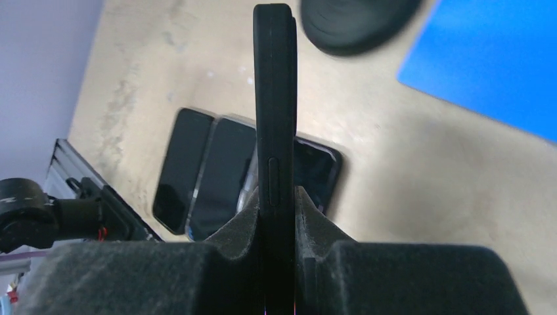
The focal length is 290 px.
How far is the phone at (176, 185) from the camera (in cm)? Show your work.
Real size ≈ 14.8 cm
Edge pixels: (166, 226), (196, 111)
Size in the image = sqrt((196 - 166)^2 + (226 - 111)^2) = 119 px
Depth = focal length * real size / size in the image = 290 * 14.8 / 119 = 36.1 cm
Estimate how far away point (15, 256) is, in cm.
64.3
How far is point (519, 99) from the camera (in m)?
0.17
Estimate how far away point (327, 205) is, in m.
0.24
